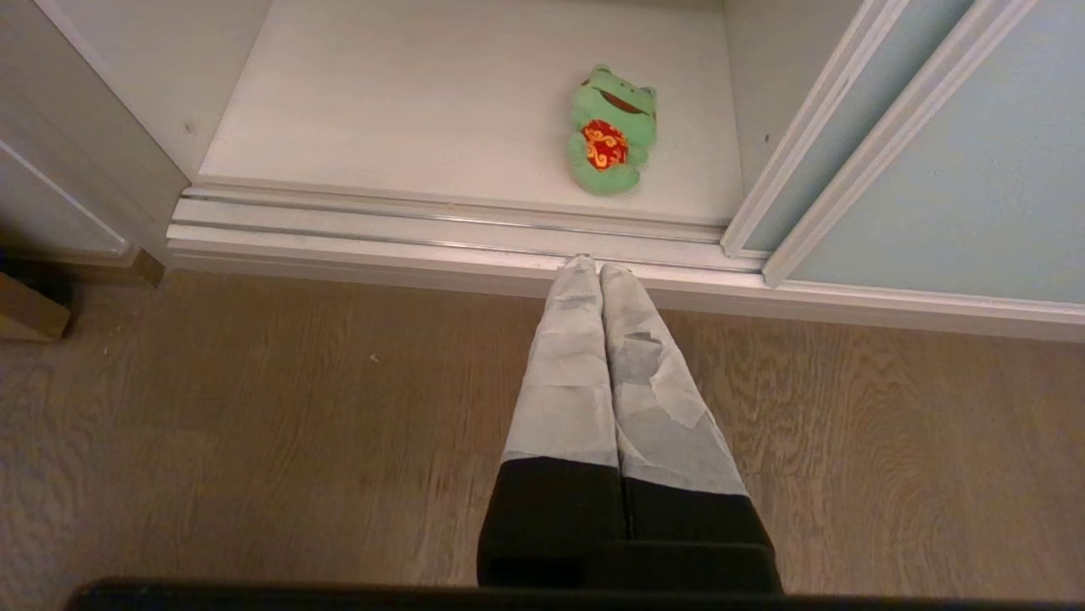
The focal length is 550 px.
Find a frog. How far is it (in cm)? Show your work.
Position in the image: (612, 138)
Endpoints: (606, 194), (618, 76)
Span in the image = sqrt((618 - 606)^2 + (194 - 76)^2) = 119 px
Actual span: about 16.2 cm
Distance = focal length * actual span / span in the image = 550 * 16.2 / 119 = 74.9 cm
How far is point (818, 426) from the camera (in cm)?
71.5
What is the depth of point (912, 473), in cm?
69.6
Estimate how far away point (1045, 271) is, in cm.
64.2
